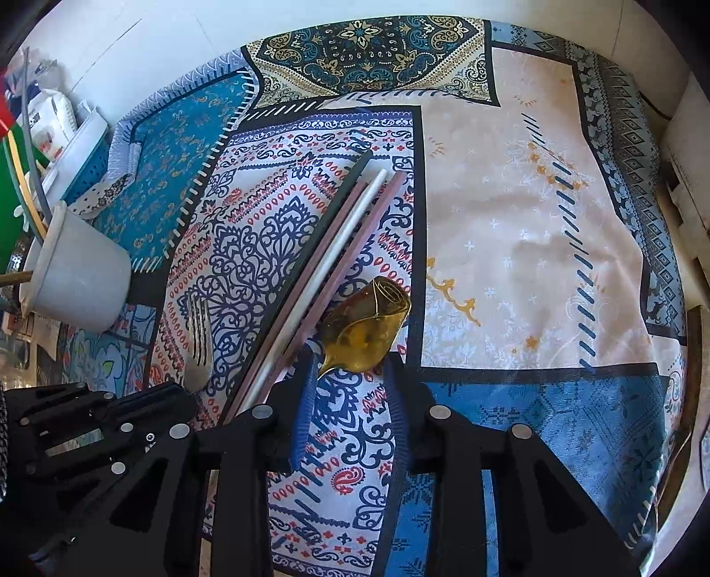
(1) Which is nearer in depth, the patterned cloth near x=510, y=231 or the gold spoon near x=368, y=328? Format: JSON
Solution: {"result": "gold spoon"}
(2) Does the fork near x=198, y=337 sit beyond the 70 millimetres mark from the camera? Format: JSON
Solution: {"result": true}
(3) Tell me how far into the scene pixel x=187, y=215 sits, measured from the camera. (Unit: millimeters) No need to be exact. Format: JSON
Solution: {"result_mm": 188}
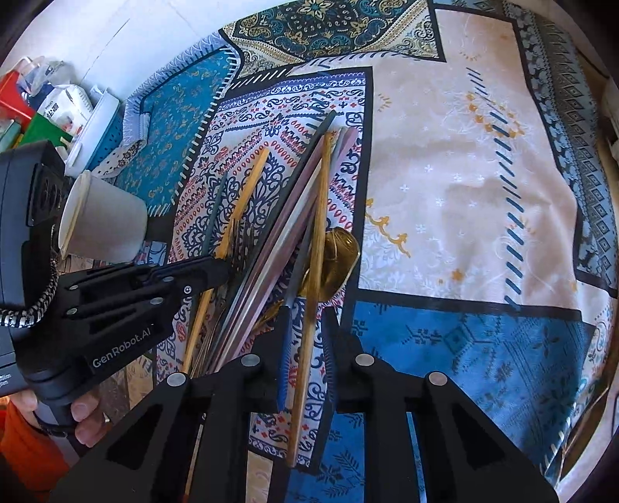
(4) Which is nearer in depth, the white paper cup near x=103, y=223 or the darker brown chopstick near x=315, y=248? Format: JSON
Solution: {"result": "darker brown chopstick"}
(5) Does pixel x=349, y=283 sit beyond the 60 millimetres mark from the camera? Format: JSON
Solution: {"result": true}
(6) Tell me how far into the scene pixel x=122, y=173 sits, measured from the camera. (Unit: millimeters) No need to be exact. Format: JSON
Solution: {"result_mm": 295}
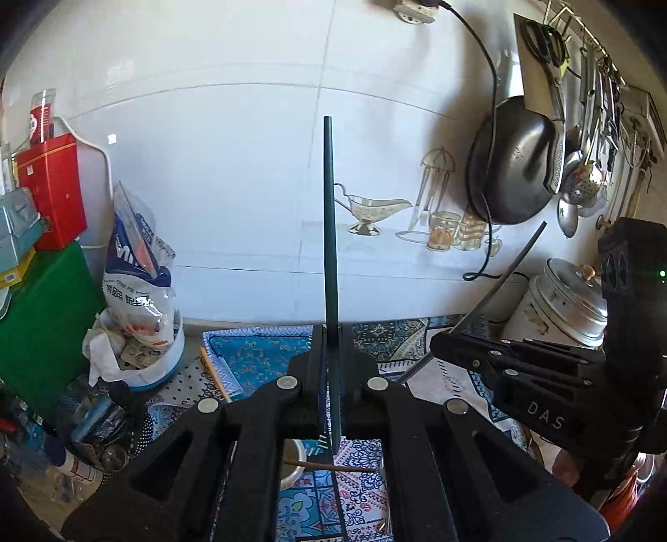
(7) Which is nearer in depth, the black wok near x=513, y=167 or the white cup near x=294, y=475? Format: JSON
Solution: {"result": "white cup"}
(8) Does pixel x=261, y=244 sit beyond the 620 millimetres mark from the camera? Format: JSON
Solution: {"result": false}
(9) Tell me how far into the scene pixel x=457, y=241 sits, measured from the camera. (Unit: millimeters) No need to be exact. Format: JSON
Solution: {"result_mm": 438}
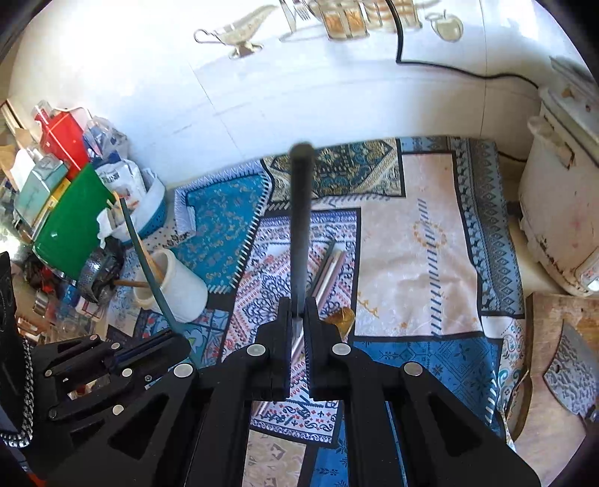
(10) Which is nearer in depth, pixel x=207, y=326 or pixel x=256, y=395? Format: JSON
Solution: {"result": "pixel x=256, y=395"}
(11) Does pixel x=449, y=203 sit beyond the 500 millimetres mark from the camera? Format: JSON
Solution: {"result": false}
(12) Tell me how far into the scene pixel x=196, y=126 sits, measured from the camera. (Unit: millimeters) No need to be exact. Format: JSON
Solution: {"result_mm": 370}
